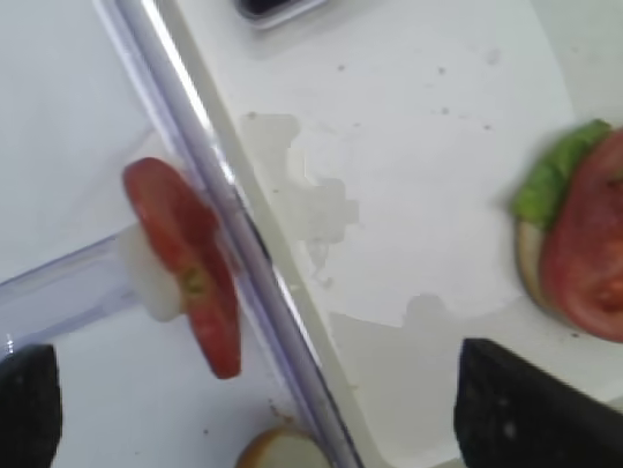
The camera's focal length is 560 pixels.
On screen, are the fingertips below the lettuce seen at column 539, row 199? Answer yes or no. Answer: yes
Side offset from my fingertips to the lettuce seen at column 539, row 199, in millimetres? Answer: 124 right
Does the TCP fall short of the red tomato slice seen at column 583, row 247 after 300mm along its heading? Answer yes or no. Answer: no
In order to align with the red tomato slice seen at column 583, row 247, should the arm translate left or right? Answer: right
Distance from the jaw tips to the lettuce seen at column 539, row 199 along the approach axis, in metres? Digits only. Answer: 0.134
